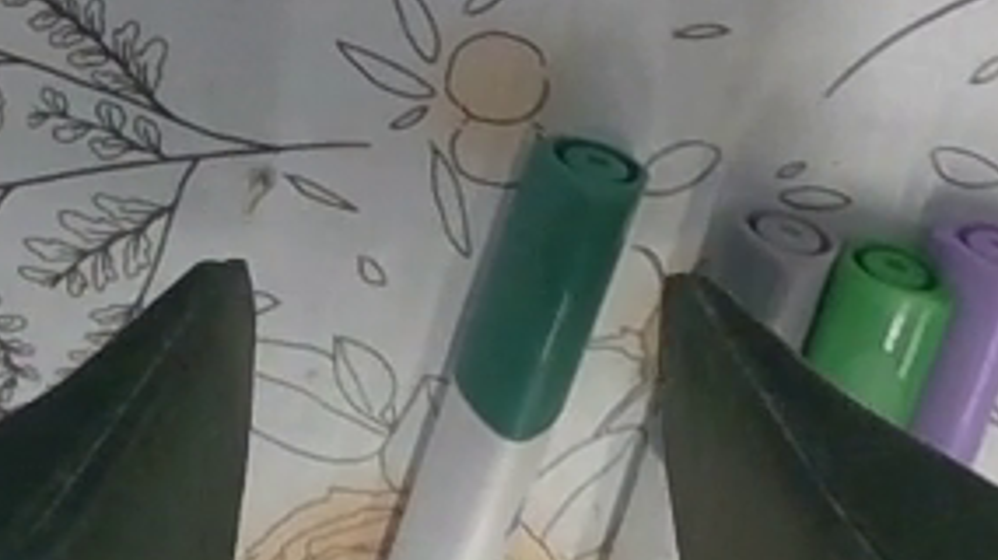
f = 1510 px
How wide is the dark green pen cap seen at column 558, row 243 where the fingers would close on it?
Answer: 13 mm.
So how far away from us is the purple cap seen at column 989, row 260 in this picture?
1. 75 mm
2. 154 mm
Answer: 2
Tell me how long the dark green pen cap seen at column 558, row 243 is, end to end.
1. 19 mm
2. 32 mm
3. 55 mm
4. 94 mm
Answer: 2
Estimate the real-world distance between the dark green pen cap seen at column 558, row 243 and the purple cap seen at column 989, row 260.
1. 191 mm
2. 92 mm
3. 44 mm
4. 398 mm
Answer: 3
